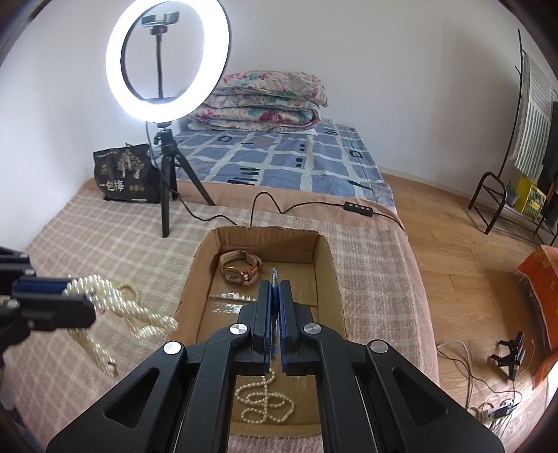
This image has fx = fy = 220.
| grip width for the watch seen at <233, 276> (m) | 0.06 |
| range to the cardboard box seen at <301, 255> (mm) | 329 |
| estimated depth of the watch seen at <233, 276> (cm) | 29 |
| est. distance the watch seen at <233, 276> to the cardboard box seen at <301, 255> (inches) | 4 |
